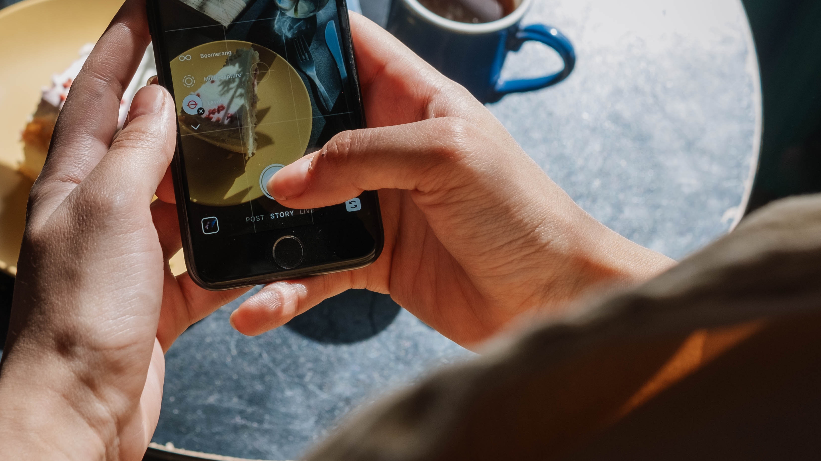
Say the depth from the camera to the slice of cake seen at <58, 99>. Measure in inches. 24.3
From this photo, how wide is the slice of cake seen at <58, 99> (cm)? 5.0
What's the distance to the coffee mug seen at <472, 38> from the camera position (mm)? 600
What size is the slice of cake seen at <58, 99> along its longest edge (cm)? 10.5
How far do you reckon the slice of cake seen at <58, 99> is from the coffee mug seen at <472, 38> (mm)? 252
